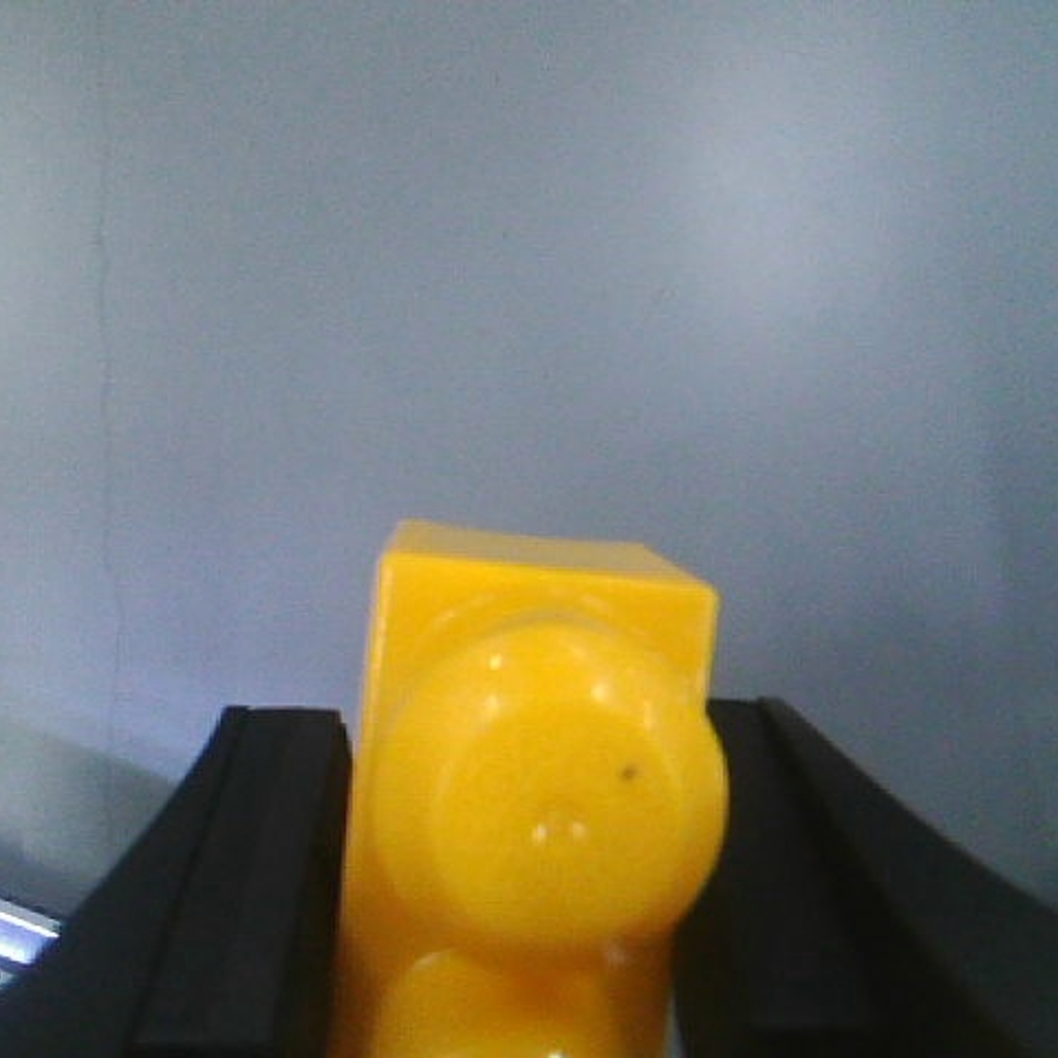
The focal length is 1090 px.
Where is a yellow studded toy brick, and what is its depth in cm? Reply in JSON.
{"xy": [538, 799], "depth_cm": 9.7}
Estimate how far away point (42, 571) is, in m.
1.065
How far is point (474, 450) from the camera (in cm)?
112.8
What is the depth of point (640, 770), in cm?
9.6
